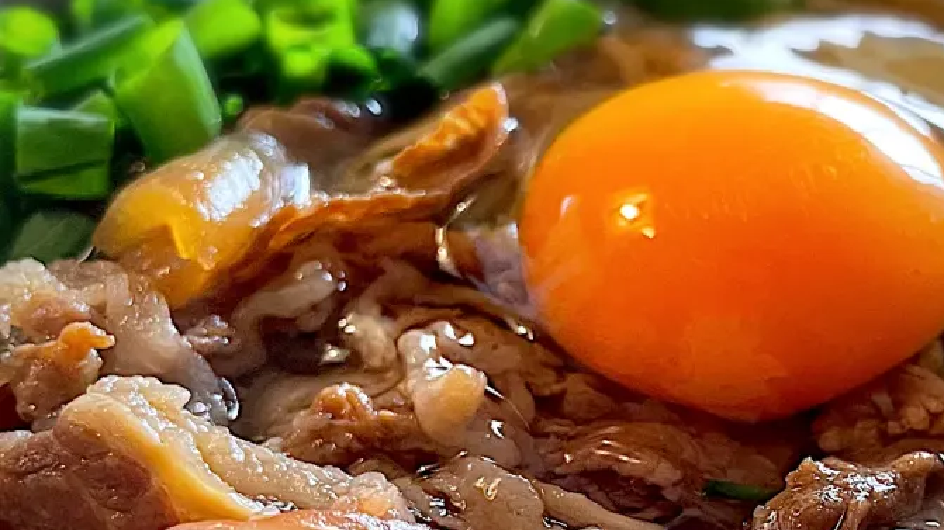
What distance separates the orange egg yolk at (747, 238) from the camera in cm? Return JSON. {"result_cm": 19.3}
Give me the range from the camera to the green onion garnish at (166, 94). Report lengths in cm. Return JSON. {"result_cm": 20.8}
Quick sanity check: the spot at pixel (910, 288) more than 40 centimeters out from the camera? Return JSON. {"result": false}
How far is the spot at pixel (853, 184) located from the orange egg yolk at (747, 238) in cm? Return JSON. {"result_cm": 1.1}
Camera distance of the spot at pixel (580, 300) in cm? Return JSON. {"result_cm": 19.7}
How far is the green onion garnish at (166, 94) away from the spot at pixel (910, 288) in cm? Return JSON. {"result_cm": 7.1}
